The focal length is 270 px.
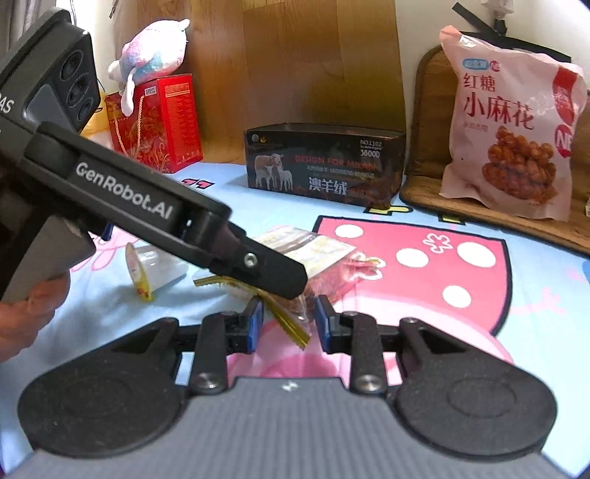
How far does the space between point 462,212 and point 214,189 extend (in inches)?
13.73

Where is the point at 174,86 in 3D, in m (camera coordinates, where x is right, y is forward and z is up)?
(-0.227, 0.454, 0.300)

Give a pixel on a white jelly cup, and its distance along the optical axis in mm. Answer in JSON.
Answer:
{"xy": [155, 269], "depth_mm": 196}

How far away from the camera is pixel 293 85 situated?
0.426 meters

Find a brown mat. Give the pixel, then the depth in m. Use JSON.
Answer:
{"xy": [424, 155], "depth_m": 0.388}

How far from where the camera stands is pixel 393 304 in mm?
180

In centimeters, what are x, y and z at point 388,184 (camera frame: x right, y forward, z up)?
(11.5, 30.0, 6.1)

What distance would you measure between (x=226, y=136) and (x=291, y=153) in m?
0.272

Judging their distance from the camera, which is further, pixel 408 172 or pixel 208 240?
pixel 408 172

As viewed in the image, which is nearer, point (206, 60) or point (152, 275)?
point (152, 275)

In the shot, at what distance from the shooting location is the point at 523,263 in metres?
0.192

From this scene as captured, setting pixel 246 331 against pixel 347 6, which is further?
pixel 347 6

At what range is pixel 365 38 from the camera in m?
0.313

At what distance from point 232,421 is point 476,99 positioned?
14.71 inches

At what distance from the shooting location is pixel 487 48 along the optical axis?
21.0 cm

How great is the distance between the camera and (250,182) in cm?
40.2

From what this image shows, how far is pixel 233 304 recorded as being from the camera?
0.642 feet

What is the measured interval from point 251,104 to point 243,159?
11.5 centimetres

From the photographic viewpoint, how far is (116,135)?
0.531 m

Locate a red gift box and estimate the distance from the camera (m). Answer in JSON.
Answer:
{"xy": [159, 122], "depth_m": 0.465}
